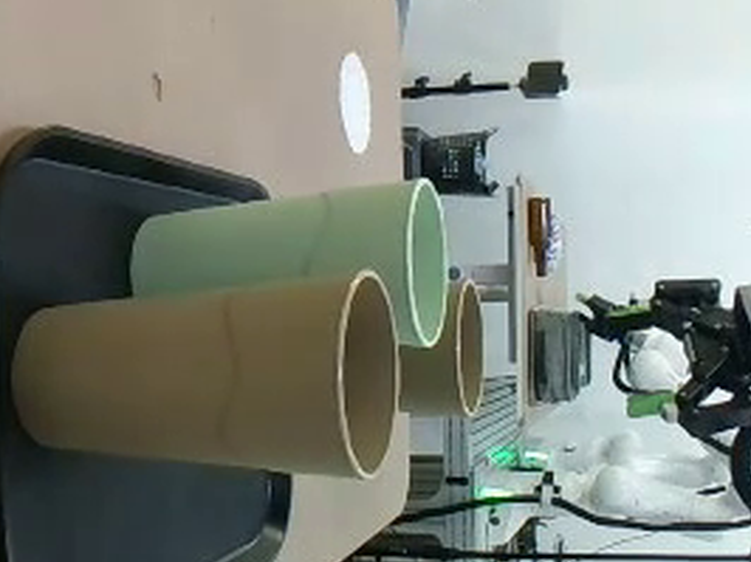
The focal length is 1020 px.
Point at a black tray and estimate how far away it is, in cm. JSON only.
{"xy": [108, 543], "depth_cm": 50.4}
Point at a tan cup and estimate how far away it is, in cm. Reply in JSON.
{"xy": [269, 379], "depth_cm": 38.3}
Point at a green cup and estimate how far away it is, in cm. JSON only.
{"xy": [382, 227], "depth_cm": 47.6}
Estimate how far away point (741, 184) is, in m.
2.83
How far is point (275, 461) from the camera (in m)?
0.41
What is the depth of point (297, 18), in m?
0.78
